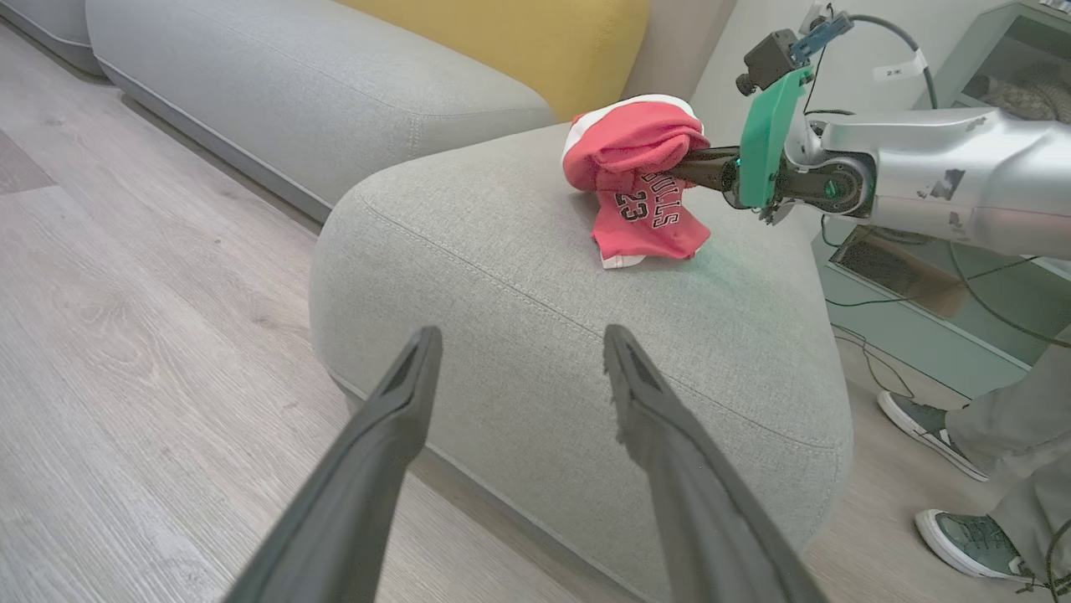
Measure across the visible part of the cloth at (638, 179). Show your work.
Real size ≈ 15.0 cm
Endpoints: (628, 99), (648, 255)
Size in pixels = sqrt((648 - 628)^2 + (255 - 99)^2) = 157 px
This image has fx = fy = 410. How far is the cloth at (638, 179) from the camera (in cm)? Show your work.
Distance = focal length * real size / size in pixels = 410 * 15.0 / 157 = 39.2 cm
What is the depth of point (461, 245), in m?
0.379
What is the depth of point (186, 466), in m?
0.462
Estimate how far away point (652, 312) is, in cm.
35.5
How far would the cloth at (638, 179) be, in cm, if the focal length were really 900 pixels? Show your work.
Distance = focal length * real size / size in pixels = 900 * 15.0 / 157 = 86.0 cm
